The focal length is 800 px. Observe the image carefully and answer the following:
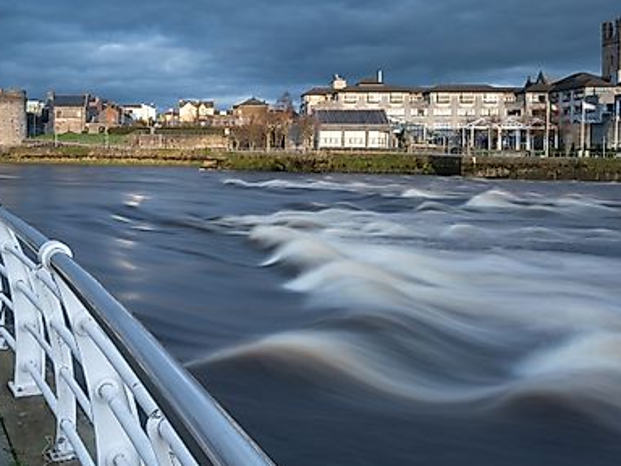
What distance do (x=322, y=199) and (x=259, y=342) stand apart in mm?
28714

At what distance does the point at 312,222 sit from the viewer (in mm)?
26262

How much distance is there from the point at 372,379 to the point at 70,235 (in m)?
16.0

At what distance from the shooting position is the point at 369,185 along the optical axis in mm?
51463

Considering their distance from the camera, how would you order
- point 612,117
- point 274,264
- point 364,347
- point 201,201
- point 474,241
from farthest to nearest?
point 612,117 → point 201,201 → point 474,241 → point 274,264 → point 364,347

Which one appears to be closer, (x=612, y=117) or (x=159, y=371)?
(x=159, y=371)

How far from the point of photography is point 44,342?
3.78 m

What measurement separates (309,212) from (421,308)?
1883cm

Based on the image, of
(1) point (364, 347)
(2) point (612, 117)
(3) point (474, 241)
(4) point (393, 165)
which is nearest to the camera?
(1) point (364, 347)

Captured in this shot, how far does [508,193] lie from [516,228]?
16.5 metres

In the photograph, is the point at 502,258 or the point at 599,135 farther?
the point at 599,135

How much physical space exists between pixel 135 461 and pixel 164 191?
42.5 meters

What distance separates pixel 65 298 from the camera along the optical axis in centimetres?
292

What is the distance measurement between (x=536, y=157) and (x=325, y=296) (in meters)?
58.1

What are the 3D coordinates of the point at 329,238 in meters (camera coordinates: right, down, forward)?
(0.42, 0.15, 20.78)

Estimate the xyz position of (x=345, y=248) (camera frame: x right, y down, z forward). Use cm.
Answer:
(73, 35, 1849)

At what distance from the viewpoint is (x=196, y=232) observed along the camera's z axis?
24616 mm

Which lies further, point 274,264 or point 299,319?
point 274,264

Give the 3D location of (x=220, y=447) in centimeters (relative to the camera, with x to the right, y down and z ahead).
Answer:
(-15, 35, 128)

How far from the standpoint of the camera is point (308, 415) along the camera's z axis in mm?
7449

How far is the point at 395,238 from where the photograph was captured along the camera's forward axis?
22207 millimetres

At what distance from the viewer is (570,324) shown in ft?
37.5

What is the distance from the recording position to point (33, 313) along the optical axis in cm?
421
